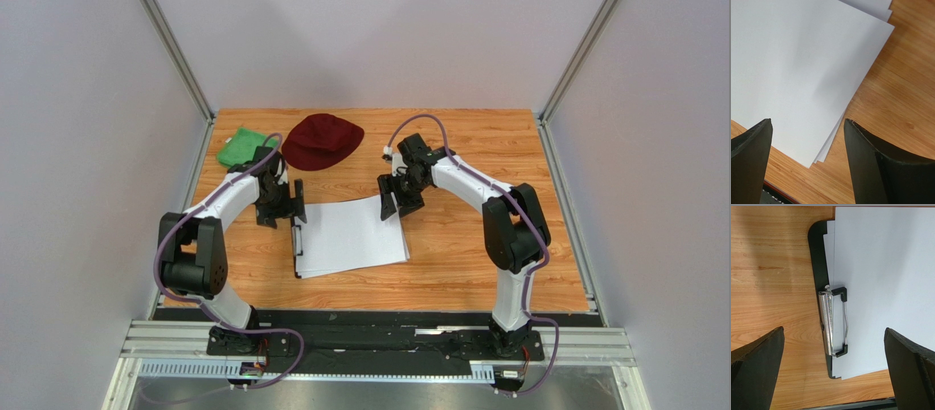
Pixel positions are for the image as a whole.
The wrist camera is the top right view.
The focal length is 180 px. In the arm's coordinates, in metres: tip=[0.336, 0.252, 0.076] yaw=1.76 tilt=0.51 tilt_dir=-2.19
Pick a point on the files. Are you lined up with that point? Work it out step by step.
Files: pixel (769, 68)
Going straight down, the gripper lands at: (827, 91)
Error right in the picture ≈ -0.070 m
Error up in the picture ≈ 0.017 m
Picture right, in the arm's axes = (cos(yaw), sin(yaw)) = (cos(1.76), sin(1.76)) = (-0.188, 0.982)
Picture up, in the arm's axes = (-sin(yaw), cos(yaw)) = (-0.982, -0.188)
Move = error right × picture right + error up × picture up = -0.070 × (-0.188, 0.982) + 0.017 × (-0.982, -0.188) = (-0.004, -0.072) m
Target = tip + move = (0.336, 0.252) + (-0.004, -0.072) = (0.332, 0.180) m
Length of the move = √((-0.004)² + (-0.072)²) = 0.072 m
Lined up (within 0.02 m)? 0.072 ≥ 0.02, so no
